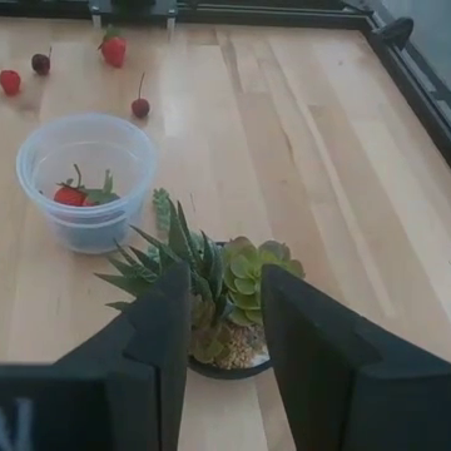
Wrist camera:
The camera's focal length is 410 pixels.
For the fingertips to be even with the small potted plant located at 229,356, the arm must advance 12 centimetres.
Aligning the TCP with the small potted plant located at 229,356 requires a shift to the right.
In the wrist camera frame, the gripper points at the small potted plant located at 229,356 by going down.
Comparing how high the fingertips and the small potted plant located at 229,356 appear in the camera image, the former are higher.
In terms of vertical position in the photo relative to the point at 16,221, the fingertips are further down.
